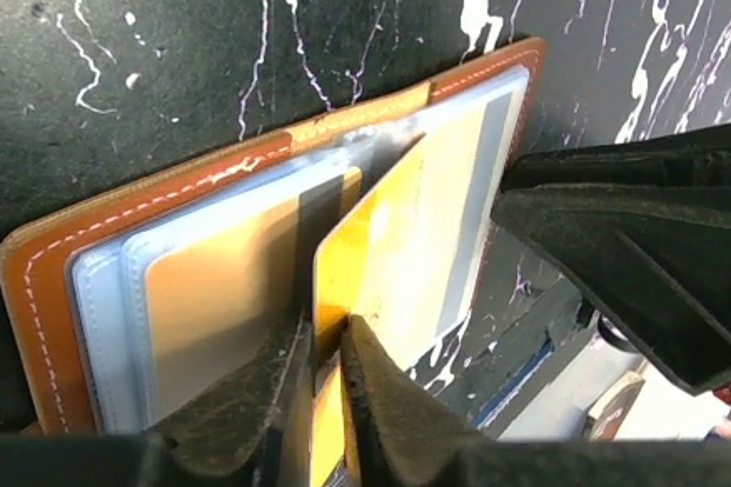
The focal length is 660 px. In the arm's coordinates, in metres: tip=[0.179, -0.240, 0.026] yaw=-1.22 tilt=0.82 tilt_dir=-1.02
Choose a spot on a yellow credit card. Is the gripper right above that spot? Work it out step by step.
Yellow credit card: at (398, 247)
Going straight down, the gripper lands at: (323, 326)
Offset right in the image ≈ 0.033 m
Offset up in the image ≈ 0.000 m
Image right, in the arm's axes = (cos(yaw), sin(yaw)) = (cos(-1.22), sin(-1.22)) = (0.344, -0.939)
Image up, in the arm's axes = (-sin(yaw), cos(yaw)) = (0.939, 0.344)
Move = offset right * image right + offset up * image up = 0.033 * (0.344, -0.939) + 0.000 * (0.939, 0.344) = (0.011, -0.031) m
Target = tip + move = (0.179, -0.240) + (0.011, -0.031) = (0.190, -0.271) m
Length of the move = sqrt(0.011^2 + (-0.031)^2) = 0.033 m
Lined up (within 0.02 m)? 0.033 >= 0.02, so no
